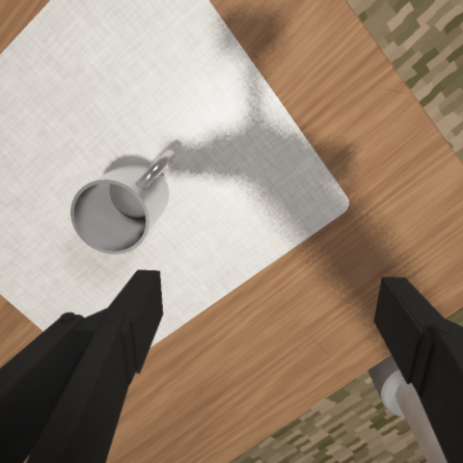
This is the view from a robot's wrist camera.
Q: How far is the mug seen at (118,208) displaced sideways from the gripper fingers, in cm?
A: Probably 15.4 cm left.
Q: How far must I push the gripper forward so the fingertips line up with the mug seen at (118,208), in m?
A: About 0.229 m.
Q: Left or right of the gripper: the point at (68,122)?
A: Going by the photo, left.
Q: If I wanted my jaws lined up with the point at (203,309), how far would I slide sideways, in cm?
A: 6.6 cm left, more or less.
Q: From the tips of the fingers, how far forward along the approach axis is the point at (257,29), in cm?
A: Close to 24.2 cm.
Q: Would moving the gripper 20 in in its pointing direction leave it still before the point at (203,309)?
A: No
